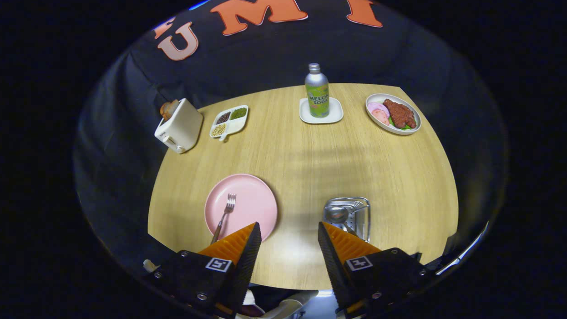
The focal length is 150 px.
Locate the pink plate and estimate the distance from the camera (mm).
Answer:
[254, 196], 338 mm

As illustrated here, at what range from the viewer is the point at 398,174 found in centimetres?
27.6

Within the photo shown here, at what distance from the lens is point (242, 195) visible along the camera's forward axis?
34.6cm

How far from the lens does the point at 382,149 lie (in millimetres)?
323

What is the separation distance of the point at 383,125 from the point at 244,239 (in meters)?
0.42

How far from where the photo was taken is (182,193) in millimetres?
406

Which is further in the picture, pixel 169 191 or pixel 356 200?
pixel 169 191

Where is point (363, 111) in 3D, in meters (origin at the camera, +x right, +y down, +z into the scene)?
(0.251, -0.180, 0.402)

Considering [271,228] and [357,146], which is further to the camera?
[357,146]

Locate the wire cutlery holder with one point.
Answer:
(364,214)

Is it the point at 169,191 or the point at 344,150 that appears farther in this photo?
the point at 169,191

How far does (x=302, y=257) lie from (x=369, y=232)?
149 millimetres

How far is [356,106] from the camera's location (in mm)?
419

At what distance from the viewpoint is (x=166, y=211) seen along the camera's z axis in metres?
0.38

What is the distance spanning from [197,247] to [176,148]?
1.362 ft

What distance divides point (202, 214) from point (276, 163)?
270mm

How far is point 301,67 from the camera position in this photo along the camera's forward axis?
52.2 cm

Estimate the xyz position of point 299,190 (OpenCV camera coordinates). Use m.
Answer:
(0.036, 0.081, 0.326)

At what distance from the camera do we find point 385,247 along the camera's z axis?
0.652ft
